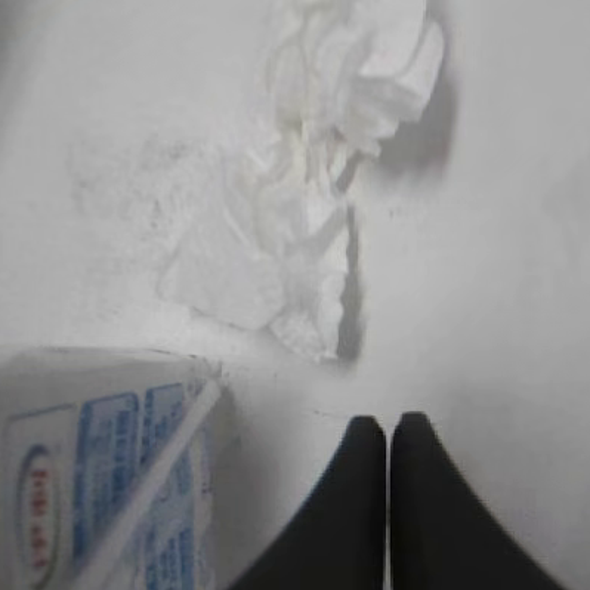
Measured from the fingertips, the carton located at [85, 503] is 5 cm away.
